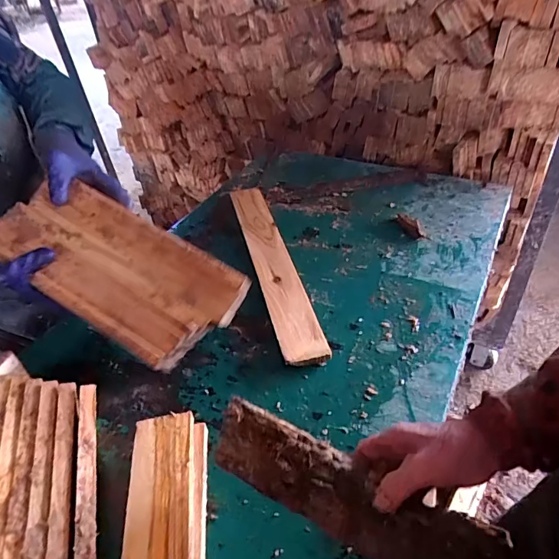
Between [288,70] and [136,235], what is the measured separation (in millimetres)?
708

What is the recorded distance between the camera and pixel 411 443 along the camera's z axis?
0.424 meters

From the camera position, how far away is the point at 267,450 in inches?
17.91

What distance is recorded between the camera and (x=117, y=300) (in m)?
0.634

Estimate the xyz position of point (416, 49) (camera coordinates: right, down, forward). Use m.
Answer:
(0.300, -0.502, 0.947)

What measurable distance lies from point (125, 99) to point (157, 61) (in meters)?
0.237

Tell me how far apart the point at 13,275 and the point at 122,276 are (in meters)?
0.157

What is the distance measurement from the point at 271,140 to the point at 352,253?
636 millimetres

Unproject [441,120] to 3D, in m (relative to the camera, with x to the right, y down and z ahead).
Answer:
(0.379, -0.372, 1.016)

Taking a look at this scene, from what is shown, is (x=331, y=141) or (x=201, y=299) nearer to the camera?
(x=201, y=299)

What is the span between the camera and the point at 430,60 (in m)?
0.948

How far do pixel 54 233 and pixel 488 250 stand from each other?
771mm

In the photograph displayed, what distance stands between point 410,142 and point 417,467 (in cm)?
88.4

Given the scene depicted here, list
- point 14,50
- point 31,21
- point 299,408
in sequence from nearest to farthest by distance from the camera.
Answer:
point 299,408
point 14,50
point 31,21

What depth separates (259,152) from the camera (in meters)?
1.409

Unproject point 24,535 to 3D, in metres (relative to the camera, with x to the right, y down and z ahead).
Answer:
(-0.261, 0.263, 0.445)

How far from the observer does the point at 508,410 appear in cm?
40.1

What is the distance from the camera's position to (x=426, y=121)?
104.0 centimetres

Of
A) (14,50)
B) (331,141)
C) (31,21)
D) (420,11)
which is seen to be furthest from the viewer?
(31,21)

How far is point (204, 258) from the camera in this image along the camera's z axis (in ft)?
2.161

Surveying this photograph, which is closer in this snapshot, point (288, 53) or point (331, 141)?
point (288, 53)

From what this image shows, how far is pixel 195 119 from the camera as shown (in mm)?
1434

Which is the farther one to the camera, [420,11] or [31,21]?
[31,21]
